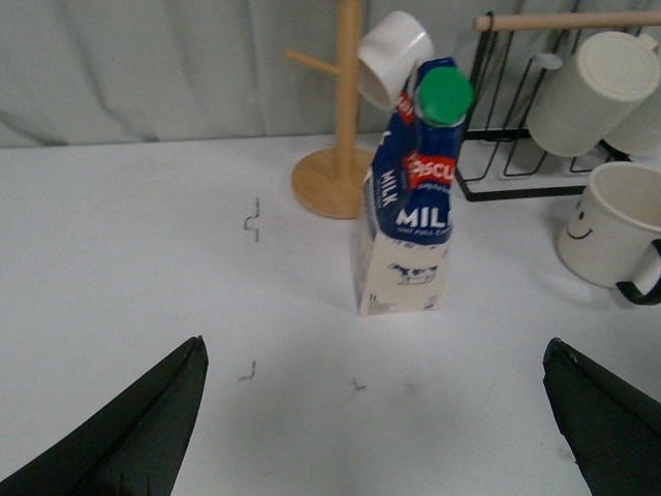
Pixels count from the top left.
Q1. Scanning the picture left to right like English text, which would you reach first, the cup or the wooden mug tree? Return JSON.
A1. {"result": "the wooden mug tree"}

Q2. Would pushing the cup to the left, as seen from the camera, move it toward the wooden mug tree? Return JSON.
A2. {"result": "yes"}

